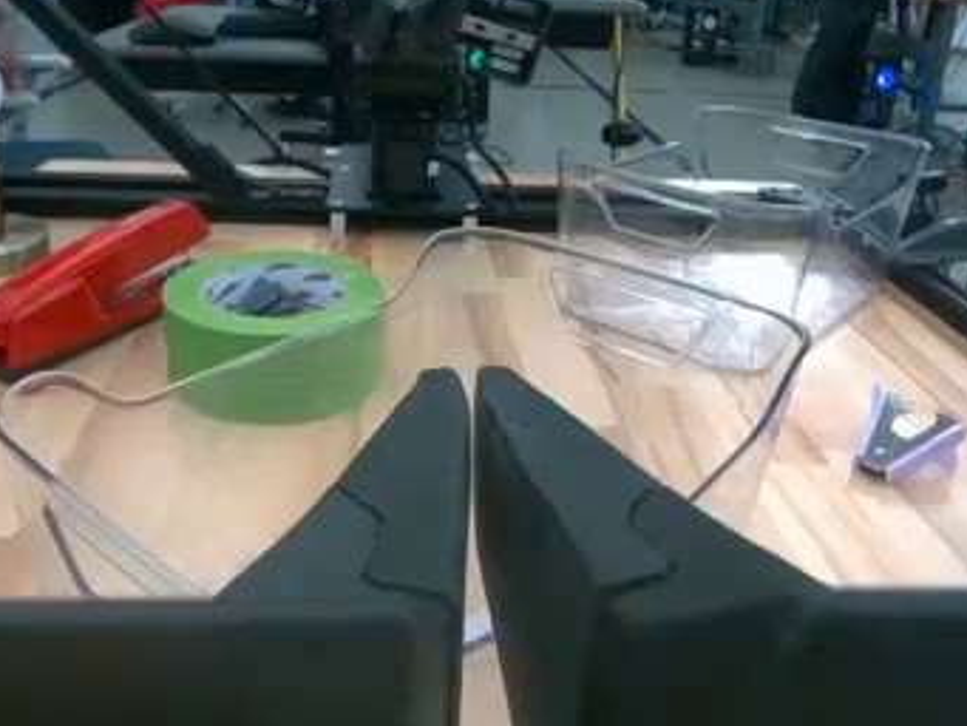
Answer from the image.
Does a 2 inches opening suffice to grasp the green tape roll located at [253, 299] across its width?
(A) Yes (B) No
B

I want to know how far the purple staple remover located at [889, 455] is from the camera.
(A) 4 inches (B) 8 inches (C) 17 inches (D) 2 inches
C

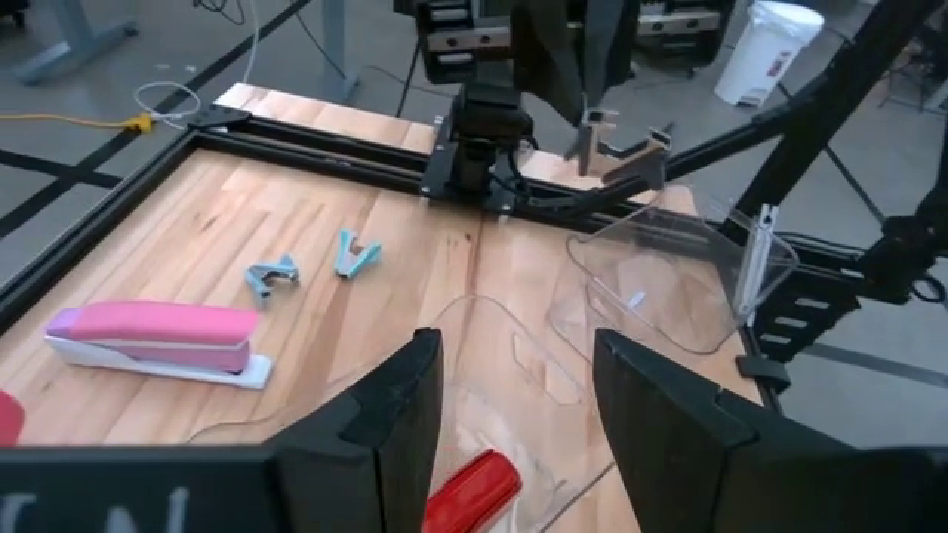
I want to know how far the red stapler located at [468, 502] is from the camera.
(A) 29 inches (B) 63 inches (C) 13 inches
C

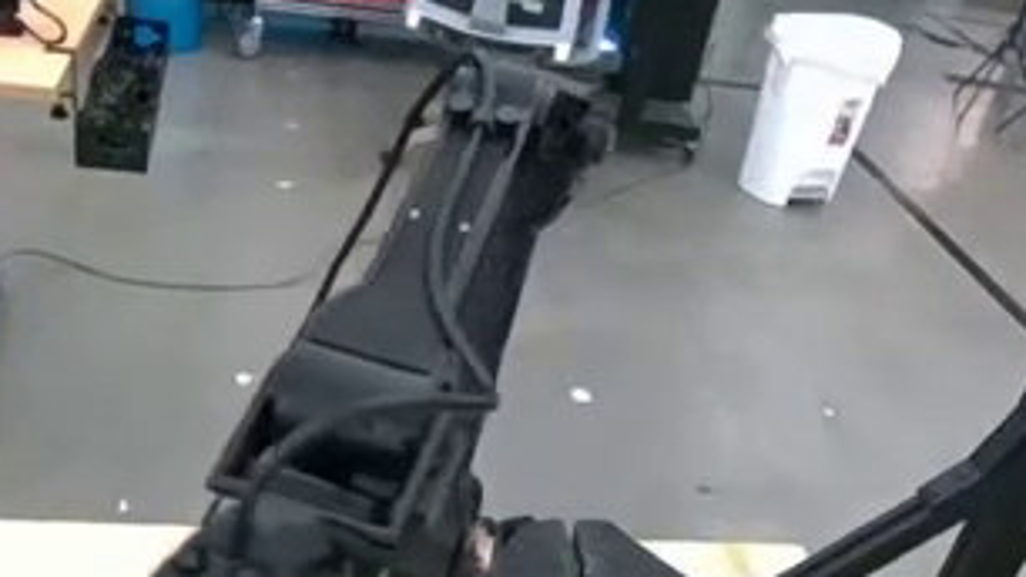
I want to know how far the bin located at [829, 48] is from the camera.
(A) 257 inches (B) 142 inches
B

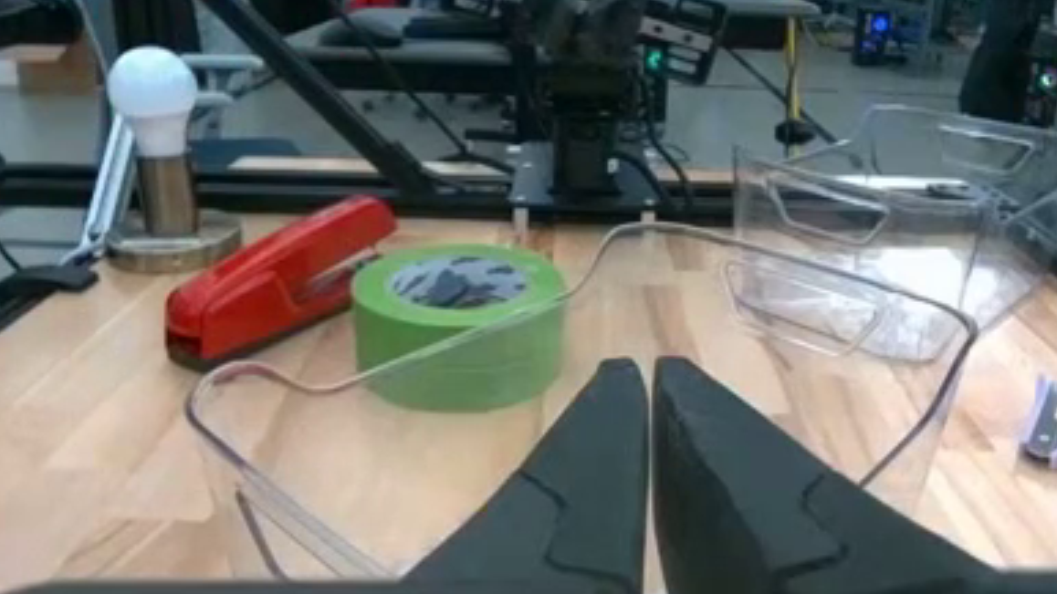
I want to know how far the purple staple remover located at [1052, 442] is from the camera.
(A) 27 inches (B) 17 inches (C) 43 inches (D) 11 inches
B

